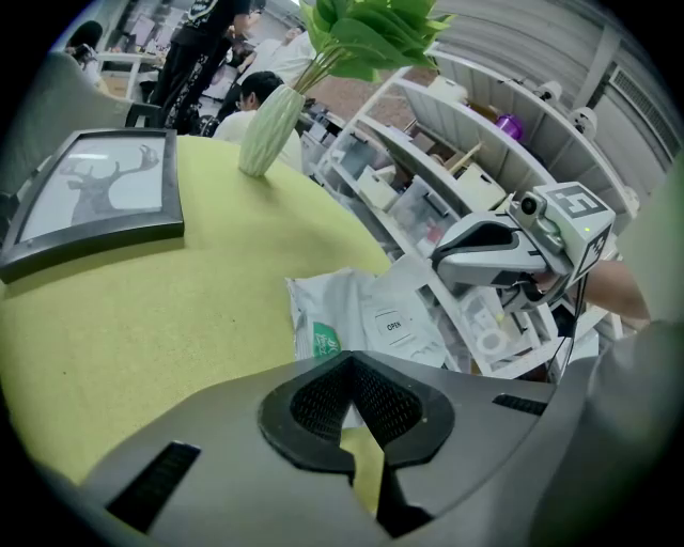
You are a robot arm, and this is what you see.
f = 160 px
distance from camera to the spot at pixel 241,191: 15.7 cm
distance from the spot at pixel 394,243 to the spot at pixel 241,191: 104.7 cm
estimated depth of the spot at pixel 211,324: 7.7 cm
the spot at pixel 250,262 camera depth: 12.1 cm
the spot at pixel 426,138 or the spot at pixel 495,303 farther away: The spot at pixel 426,138
